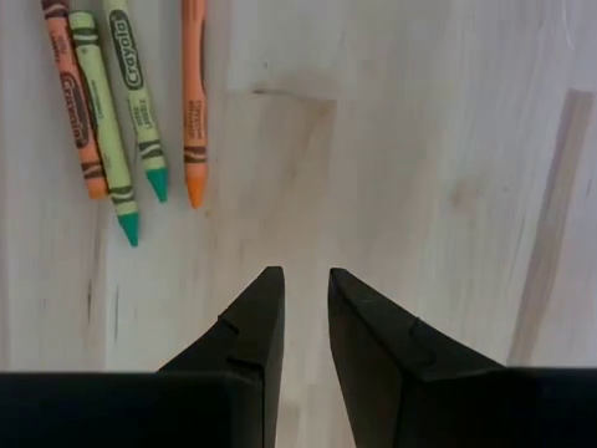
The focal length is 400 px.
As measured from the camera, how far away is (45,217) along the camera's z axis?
0.537ft

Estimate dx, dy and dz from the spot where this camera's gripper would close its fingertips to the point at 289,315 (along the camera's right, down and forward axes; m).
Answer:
(-0.008, 0.021, 0.064)

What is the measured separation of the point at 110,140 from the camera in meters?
0.152

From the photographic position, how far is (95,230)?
165mm

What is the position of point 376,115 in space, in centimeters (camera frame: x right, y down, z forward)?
(3.0, -4.2, 15.9)

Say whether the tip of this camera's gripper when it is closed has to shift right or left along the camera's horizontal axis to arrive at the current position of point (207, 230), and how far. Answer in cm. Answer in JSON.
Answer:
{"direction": "left", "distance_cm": 4.2}

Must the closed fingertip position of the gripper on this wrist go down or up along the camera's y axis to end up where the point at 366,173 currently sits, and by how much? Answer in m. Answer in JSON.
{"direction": "up", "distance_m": 0.038}

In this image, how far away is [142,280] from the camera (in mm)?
170

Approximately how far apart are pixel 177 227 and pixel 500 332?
0.144 metres

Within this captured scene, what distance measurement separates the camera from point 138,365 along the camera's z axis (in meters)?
0.177

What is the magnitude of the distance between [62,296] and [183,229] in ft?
0.204

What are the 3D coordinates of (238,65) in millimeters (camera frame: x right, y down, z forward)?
(-23, -61, 155)

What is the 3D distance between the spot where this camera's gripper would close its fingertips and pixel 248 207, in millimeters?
65

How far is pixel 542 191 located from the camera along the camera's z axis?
0.166 m

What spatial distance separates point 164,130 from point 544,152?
0.150 metres

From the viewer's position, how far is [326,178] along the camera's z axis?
163mm

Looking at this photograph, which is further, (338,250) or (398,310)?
(338,250)

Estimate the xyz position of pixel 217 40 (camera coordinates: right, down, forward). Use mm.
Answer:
(-31, -70, 153)

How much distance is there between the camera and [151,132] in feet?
0.503

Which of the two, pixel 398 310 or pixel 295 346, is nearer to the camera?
pixel 398 310

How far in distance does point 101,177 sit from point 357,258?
0.354 ft

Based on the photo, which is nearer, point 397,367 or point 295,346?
point 397,367

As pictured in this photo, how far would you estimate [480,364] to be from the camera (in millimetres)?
64

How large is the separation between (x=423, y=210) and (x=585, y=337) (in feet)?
0.295

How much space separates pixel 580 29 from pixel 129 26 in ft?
0.551
